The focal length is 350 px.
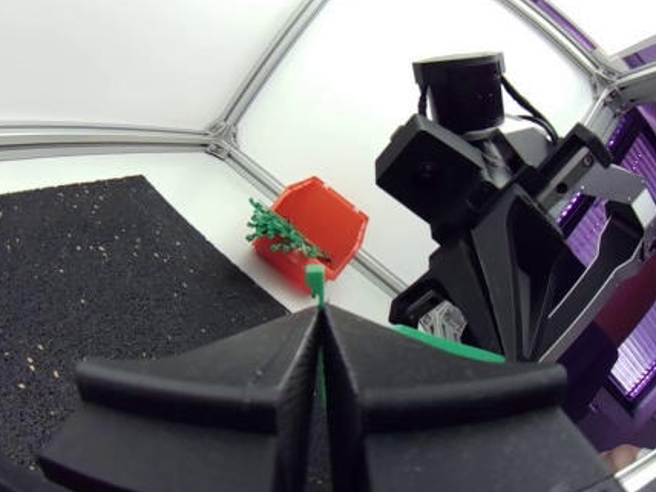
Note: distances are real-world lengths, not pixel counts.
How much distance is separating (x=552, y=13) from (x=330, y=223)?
74.5cm

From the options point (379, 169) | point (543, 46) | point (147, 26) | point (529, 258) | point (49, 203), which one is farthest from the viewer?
point (543, 46)

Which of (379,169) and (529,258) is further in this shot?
(379,169)

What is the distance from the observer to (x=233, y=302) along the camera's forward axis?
409 mm

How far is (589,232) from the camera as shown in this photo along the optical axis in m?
2.143

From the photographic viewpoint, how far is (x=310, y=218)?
0.720m

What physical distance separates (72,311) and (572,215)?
275.5cm

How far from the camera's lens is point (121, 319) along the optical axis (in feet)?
0.893

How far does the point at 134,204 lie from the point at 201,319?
196 millimetres

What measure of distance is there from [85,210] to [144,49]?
0.297 m

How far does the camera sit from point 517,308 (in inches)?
4.68

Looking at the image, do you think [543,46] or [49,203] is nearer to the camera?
[49,203]

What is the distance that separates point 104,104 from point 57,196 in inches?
9.05

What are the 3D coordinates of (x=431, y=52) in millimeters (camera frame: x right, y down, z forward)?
(245, -444, 694)

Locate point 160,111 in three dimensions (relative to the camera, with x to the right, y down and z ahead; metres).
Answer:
(-0.332, -0.262, 0.592)

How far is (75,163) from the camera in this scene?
0.401 metres

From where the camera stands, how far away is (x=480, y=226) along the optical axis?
0.504 feet

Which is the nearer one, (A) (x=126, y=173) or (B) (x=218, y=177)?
(A) (x=126, y=173)

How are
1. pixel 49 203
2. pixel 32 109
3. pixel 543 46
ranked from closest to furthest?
1. pixel 49 203
2. pixel 32 109
3. pixel 543 46

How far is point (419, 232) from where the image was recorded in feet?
2.638

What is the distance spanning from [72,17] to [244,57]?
0.459 meters

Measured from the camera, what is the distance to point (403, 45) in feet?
2.305

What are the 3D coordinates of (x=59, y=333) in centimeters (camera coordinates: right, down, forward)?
(-21.4, 7.5, 21.1)
